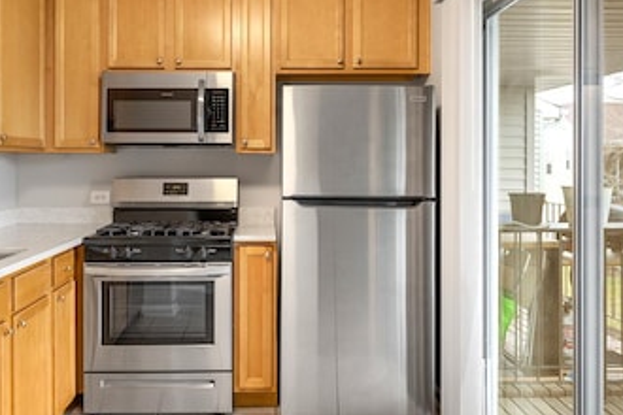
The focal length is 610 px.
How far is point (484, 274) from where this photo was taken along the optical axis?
2831 mm

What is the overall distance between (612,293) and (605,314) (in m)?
0.08

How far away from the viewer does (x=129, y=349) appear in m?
3.15

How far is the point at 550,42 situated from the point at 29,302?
2.28 metres

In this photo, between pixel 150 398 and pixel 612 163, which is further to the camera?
pixel 150 398

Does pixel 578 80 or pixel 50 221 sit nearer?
pixel 578 80

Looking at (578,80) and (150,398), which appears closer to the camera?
(578,80)

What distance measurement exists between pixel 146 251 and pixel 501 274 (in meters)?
1.72

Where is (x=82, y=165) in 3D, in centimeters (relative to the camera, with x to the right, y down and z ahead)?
(-143, -27, 367)

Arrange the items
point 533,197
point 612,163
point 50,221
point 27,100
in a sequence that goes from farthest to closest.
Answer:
point 50,221 → point 27,100 → point 533,197 → point 612,163

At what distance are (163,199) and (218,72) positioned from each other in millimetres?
836

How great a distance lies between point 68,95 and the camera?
333cm

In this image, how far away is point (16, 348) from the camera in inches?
94.2

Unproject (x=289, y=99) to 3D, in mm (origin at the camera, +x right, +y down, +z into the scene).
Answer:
(-116, -562, 3097)

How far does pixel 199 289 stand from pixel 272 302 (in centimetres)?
40

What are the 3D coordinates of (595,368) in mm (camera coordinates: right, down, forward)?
(842, 475, 1949)

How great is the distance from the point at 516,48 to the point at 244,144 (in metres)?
1.55

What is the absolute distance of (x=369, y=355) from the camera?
3.21m

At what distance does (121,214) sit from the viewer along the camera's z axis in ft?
12.0

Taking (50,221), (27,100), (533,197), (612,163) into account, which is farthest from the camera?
(50,221)

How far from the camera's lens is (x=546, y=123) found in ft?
7.51

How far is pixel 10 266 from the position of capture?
2254mm

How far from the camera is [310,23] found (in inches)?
135
